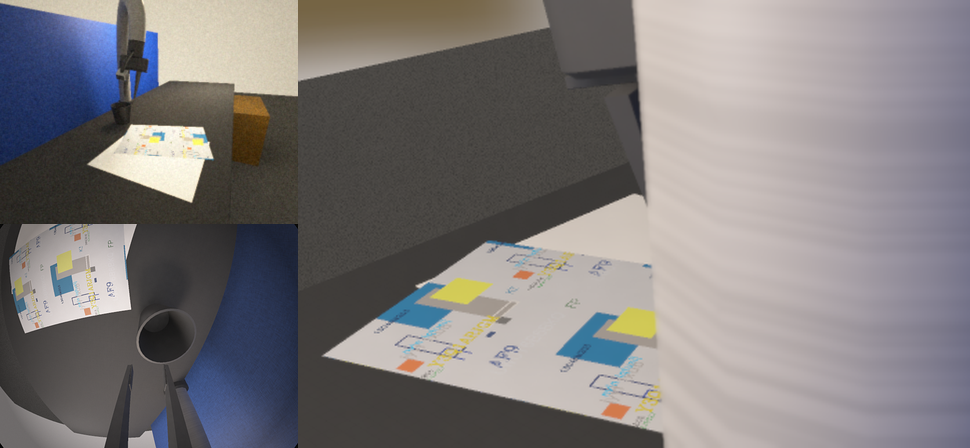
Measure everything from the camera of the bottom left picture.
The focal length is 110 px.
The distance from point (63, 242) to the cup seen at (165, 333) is 27.4 cm.
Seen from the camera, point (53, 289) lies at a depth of 15.4 cm.
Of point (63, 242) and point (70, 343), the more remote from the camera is point (70, 343).
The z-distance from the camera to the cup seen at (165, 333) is 22.6 cm.
